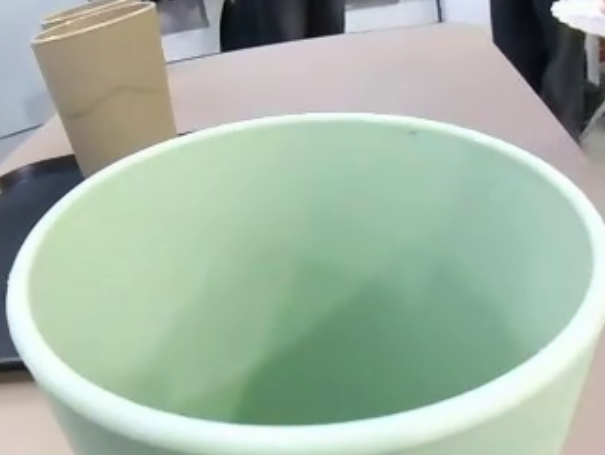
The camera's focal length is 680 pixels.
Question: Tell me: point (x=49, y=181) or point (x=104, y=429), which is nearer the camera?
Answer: point (x=104, y=429)

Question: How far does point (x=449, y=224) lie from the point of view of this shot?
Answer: 11.8cm

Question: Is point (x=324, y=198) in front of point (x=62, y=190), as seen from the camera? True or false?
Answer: true

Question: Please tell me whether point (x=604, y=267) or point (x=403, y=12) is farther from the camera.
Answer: point (x=403, y=12)

